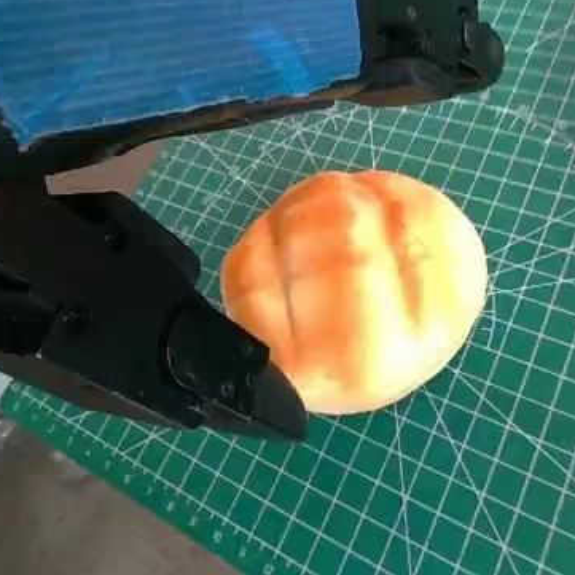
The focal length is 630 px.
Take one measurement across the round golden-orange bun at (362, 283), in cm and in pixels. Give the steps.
Physical span ≈ 6.9 cm
Opposite edges: (284, 191), (437, 372)
Span in the image = √((437 - 284)² + (372 - 191)²) = 237 px
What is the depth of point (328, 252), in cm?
16.8
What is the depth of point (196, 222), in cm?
24.6
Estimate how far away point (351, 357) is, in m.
0.16
